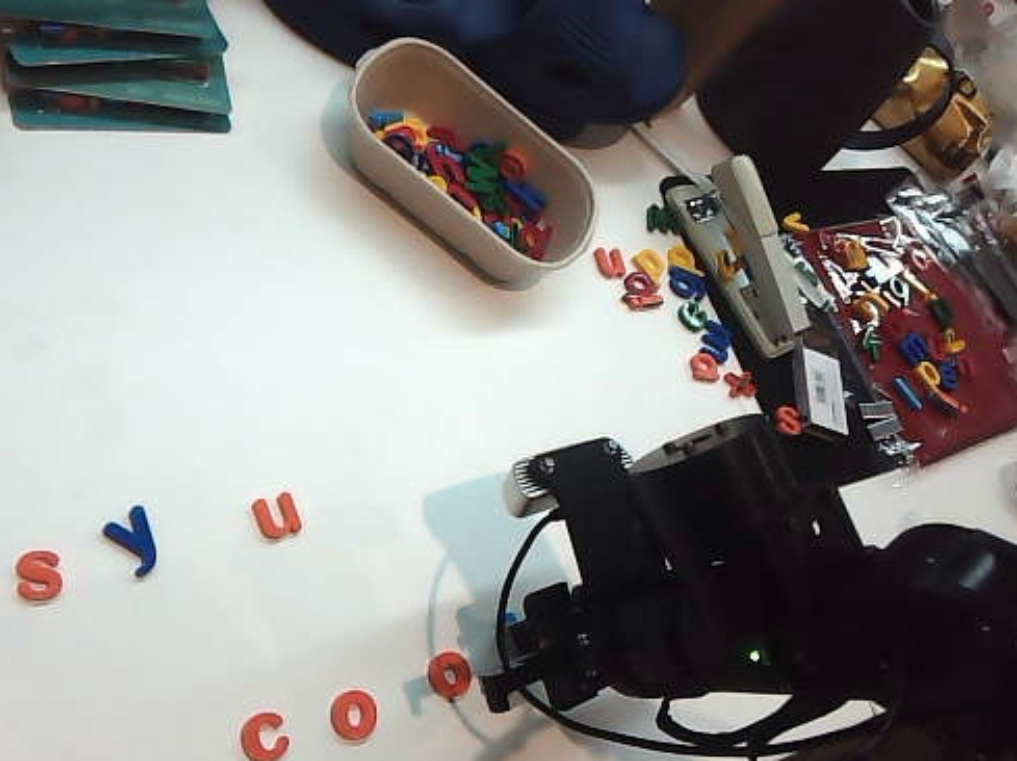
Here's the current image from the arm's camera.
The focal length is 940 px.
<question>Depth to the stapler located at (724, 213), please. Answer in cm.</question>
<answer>Roughly 76.3 cm.</answer>
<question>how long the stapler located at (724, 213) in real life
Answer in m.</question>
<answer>around 0.163 m</answer>
